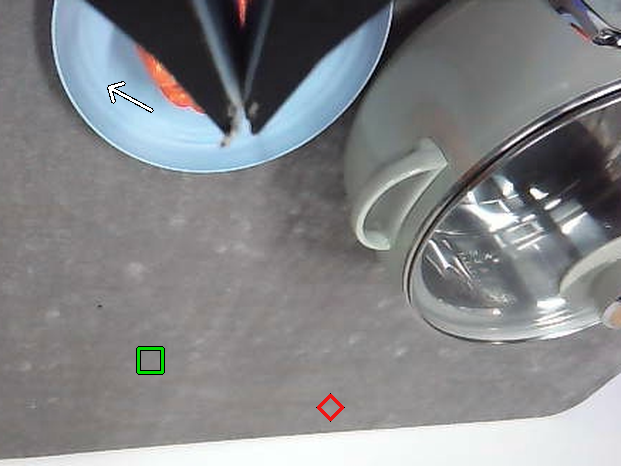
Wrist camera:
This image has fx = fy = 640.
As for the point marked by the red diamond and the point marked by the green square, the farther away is the point marked by the red diamond.
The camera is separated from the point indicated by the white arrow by 38.8 cm.
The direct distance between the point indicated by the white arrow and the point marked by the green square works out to 32.4 cm.
